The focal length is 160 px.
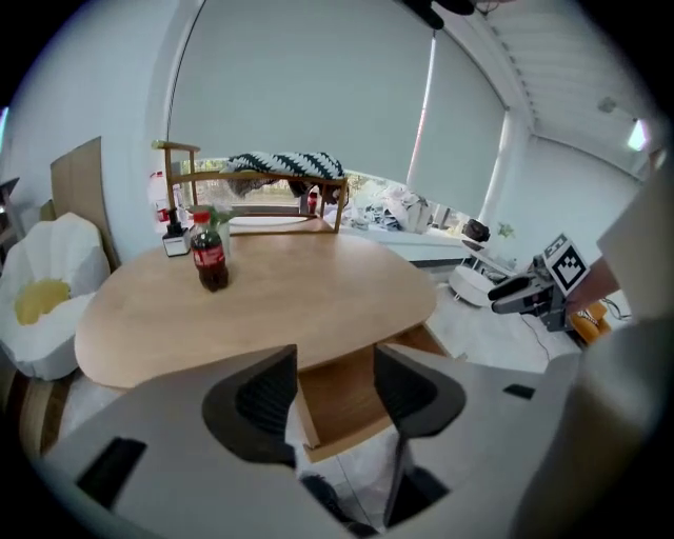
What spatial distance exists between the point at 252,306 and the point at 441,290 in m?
1.563

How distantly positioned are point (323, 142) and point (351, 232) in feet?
2.031

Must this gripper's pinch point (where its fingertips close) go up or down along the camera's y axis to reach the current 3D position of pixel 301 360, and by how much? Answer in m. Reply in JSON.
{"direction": "down", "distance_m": 0.084}

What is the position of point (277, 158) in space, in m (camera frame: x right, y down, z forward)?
(-0.193, -0.366, 0.438)

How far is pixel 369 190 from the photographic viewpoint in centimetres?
148.2

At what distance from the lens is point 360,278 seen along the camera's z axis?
0.438m

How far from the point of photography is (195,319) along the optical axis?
22.9cm

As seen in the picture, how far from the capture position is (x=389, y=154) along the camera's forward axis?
3.354ft

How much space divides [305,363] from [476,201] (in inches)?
105.96

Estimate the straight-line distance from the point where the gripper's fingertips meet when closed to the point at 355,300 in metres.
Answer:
0.249

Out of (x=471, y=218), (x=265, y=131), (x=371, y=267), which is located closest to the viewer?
(x=371, y=267)

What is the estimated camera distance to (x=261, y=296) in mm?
316

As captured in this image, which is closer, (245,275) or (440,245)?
(245,275)

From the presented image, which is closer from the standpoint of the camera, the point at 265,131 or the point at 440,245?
the point at 265,131

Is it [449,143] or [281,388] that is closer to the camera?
[281,388]

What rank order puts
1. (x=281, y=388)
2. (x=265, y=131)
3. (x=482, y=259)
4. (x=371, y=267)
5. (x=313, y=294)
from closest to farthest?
1. (x=281, y=388)
2. (x=313, y=294)
3. (x=371, y=267)
4. (x=265, y=131)
5. (x=482, y=259)

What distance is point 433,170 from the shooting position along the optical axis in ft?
3.972

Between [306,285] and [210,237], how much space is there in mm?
228

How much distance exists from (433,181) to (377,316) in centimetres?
159.0

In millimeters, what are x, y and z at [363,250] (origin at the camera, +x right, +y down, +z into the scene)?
(104, -79, 608)

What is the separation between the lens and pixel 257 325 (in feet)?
0.838

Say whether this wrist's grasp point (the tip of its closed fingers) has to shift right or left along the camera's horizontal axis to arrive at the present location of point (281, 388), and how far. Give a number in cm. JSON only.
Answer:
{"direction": "left", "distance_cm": 3.9}

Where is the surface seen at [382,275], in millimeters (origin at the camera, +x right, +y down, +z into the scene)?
(138, 15, 471)

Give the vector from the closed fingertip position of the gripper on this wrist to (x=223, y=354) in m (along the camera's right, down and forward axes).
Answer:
(-0.181, 0.075, 0.087)

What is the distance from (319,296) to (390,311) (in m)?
0.163

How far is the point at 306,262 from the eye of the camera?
459 millimetres

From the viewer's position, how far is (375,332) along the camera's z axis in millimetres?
289
